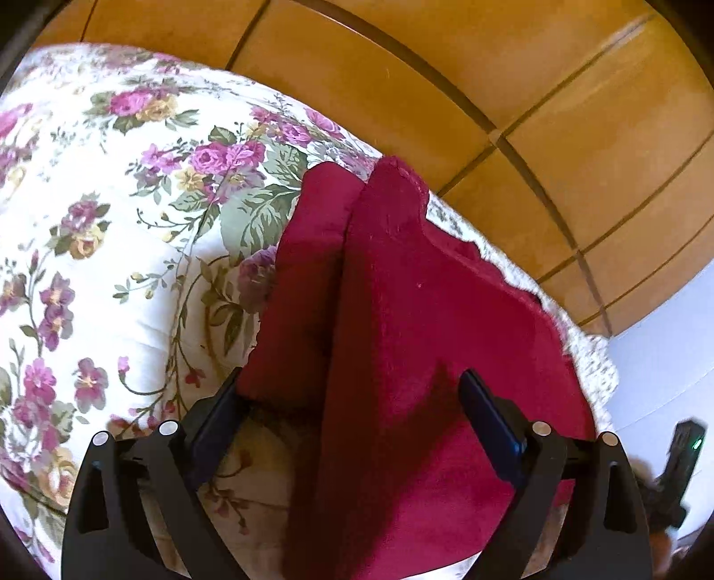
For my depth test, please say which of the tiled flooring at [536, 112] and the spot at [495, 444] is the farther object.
I'd go with the tiled flooring at [536, 112].
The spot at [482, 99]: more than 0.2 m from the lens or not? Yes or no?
Yes.
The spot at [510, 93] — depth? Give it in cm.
Roughly 28.1 cm.
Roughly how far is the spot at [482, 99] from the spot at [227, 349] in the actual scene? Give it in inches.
Roughly 17.5 in.
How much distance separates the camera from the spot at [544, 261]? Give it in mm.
Close to 550 mm.
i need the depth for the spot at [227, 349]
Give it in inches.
About 4.5 in from the camera.
